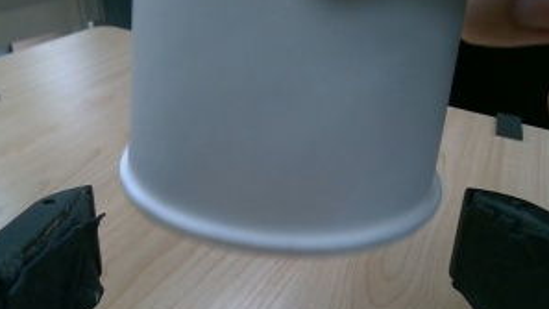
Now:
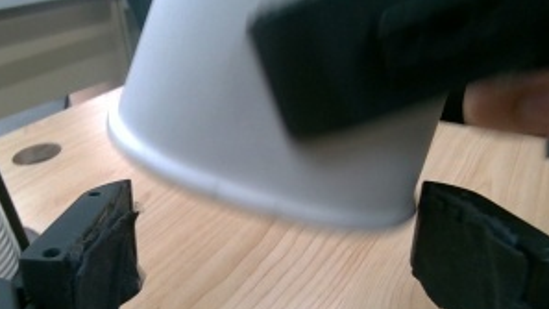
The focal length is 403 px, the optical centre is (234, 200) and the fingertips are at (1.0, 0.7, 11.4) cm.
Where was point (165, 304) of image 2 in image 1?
[113, 268]
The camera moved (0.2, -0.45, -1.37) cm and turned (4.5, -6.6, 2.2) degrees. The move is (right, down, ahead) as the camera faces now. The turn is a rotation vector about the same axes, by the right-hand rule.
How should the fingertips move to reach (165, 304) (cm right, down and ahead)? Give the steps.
Same point in image 1: (113, 268)
Lens distortion: small
With the camera's turn undone = (113, 268) rotated by (-4.5, 6.6, -2.2) degrees = (164, 302)
Disparity in y = 302 − 304 = -2 px, too small to triangulate
Estimated depth ≈ 23.3 cm
Right of the camera = (x − centre x) × depth ÷ focal length = (165 − 234) × 23.3 ÷ 403 = -4.0 cm
Down from the camera = (y − centre y) × depth ÷ focal length = (304 − 200) × 23.3 ÷ 403 = 6.0 cm
From the fingertips = (right, down, depth) − fingertips = (-4.0, 6.0, 23.3) − (1.0, 0.7, 11.4) = (-5.0, 5.3, 11.9) cm
Between the fingers? no
